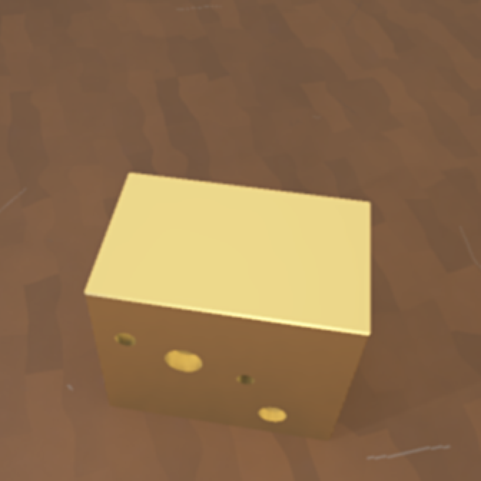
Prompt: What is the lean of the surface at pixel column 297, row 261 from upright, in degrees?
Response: Around 90 deg

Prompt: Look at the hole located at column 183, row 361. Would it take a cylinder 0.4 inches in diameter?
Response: Yep

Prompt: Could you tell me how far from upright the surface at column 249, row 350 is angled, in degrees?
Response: Around 0 deg

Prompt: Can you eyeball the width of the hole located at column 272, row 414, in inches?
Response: Around 0.5 inches

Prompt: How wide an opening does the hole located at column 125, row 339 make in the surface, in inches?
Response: Around 0.3 inches

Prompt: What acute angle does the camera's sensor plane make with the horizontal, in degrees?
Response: Around 43 deg

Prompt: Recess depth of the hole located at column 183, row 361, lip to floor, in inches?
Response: Around 0.3 inches

